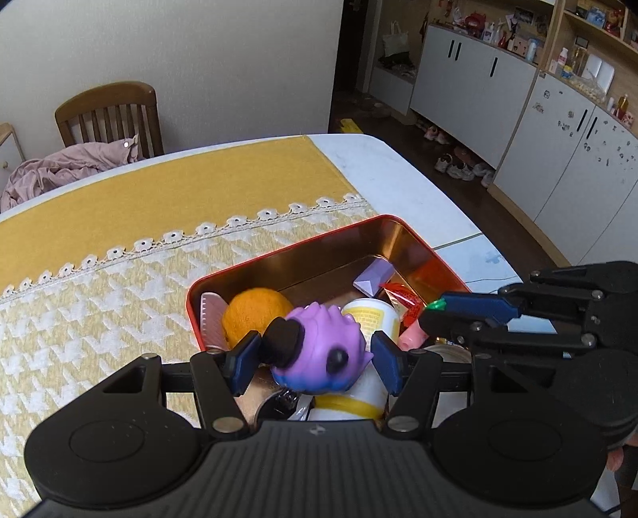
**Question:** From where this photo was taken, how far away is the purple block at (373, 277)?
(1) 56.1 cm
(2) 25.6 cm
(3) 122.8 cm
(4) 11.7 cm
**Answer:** 2

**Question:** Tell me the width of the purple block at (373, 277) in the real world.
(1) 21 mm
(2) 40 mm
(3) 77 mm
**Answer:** 1

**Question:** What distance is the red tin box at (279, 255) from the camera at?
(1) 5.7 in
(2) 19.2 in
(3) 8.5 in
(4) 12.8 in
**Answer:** 3

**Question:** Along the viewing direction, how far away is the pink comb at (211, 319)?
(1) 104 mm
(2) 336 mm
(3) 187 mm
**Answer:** 3

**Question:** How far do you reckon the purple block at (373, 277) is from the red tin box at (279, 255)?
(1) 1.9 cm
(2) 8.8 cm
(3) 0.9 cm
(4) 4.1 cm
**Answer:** 2

